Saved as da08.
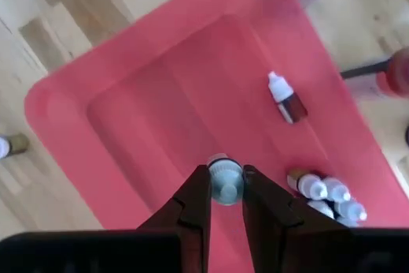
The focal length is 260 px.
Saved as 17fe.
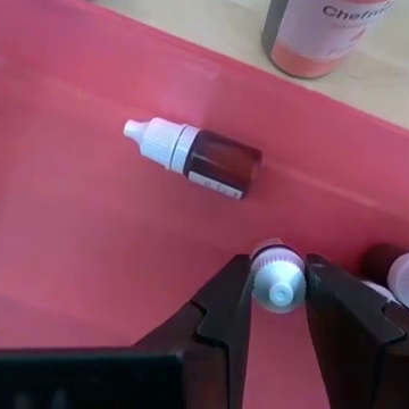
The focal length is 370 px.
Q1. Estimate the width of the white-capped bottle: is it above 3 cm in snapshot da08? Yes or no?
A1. No

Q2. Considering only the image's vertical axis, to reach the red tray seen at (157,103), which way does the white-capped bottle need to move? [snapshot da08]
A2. up

